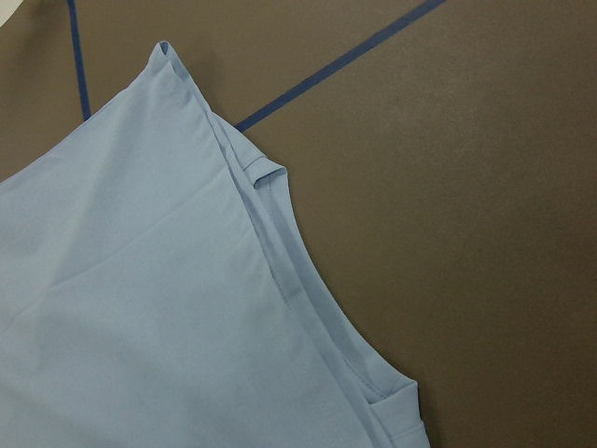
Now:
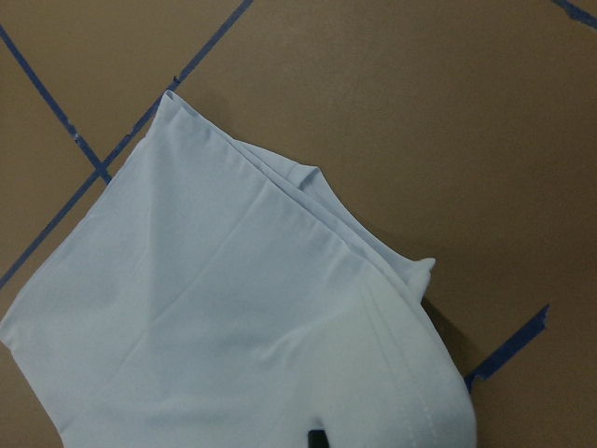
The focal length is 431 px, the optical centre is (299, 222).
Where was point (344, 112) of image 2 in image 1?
[443, 271]
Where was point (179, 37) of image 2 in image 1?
[248, 80]
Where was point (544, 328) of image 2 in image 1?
out of view
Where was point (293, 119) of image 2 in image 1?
[360, 251]
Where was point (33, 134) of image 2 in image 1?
[54, 145]
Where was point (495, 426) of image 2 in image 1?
out of view
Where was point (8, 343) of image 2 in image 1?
out of view
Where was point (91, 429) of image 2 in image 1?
out of view
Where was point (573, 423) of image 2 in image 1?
out of view
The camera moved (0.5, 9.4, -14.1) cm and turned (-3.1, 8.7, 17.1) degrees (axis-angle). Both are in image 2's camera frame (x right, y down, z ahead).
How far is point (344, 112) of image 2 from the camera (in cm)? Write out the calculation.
In image 1: (443, 271)
Lens distortion: small
With the camera's turn undone = (443, 271) rotated by (3.1, -8.7, -17.1) degrees = (378, 213)
Parallax in y = 213 - 112 = 101 px
Pixels from centre = 213 - 222 = -9 px
Depth = (focal length × move down - pixels from centre × move ahead) / parallax = (431 × 9.4 - (-9) × (-14.1)) / 101 = (4051.4 - 126.9) / 101 = 3924.5 / 101 = 38.9 cm
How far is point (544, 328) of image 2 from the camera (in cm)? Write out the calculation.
In image 1: out of view, so can't triangulate
Depth ≈ 30.2 cm
